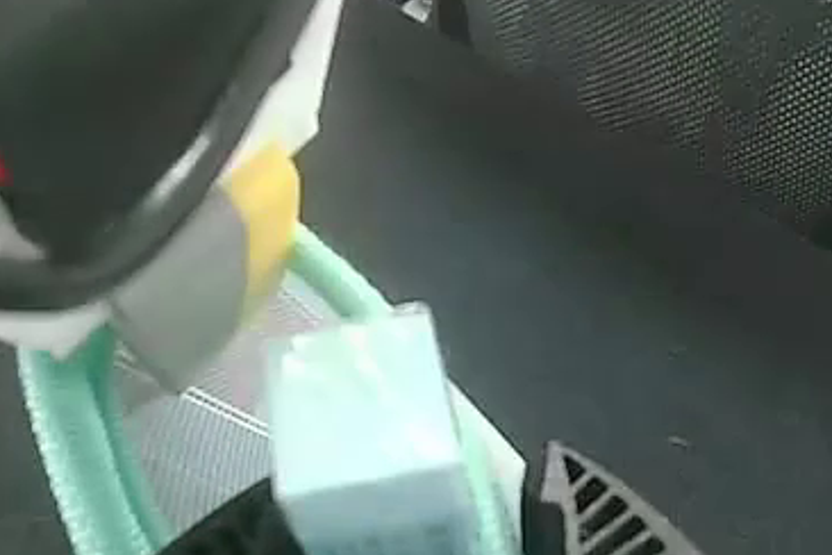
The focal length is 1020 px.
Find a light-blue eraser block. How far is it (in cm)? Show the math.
Position in the image: (371, 492)
Edge pixels: (288, 516), (466, 480)
Apparent size = sqrt((466 - 288)**2 + (516 - 480)**2) = 182 px
Real size ~ 2.0 cm
Depth = focal length * real size / apparent size = 1020 * 2.0 / 182 = 11.2 cm
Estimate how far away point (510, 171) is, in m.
0.440
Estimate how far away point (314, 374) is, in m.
0.120
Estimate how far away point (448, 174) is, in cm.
43.4
